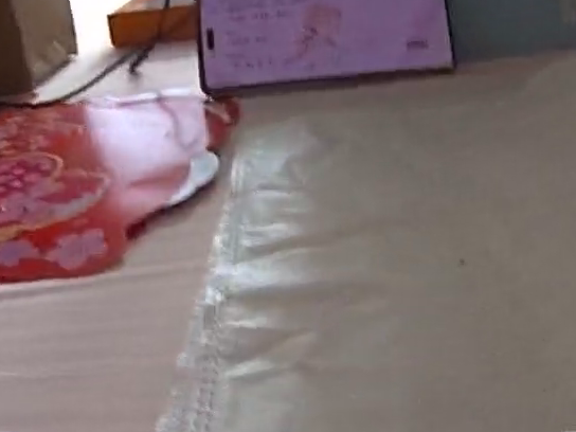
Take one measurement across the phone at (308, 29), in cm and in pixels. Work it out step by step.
Real size ≈ 16.2 cm
Endpoints: (198, 41), (447, 16)
Apparent size = √((447 − 198)² + (41 − 16)²) = 250 px
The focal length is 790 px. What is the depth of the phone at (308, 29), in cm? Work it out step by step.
Depth = focal length × real size / apparent size = 790 × 16.2 / 250 = 51.2 cm
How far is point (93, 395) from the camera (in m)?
0.222
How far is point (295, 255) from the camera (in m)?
0.289
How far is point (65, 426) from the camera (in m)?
0.210
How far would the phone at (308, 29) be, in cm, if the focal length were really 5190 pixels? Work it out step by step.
Depth = focal length × real size / apparent size = 5190 × 16.2 / 250 = 336.3 cm
